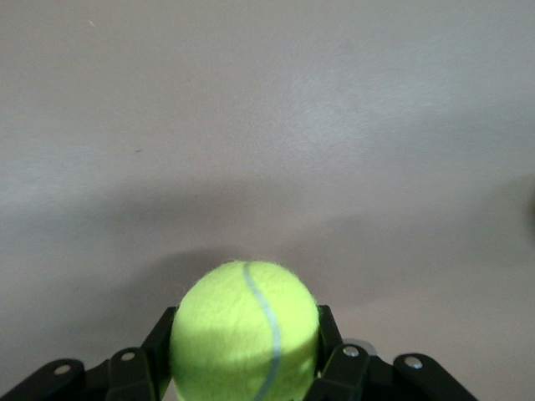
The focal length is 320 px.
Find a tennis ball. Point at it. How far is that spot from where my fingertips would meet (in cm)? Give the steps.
Where the fingertips would meet: at (248, 319), depth ≈ 16.4 cm
Tennis ball: at (244, 342), depth ≈ 11.1 cm
Forward = object depth - fingertip depth = 11.1 - 16.4 = -5.3 cm
Right of the fingertips ≈ 0.2 cm
Down from the fingertips ≈ -1.1 cm
Distance = sqrt(forward^2 + right^2 + down^2) = sqrt((-5.3)^2 + 0.2^2 + (-1.1)^2) = 5.4 cm
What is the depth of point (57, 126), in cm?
21.4
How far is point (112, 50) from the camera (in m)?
0.211
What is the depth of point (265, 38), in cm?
21.5
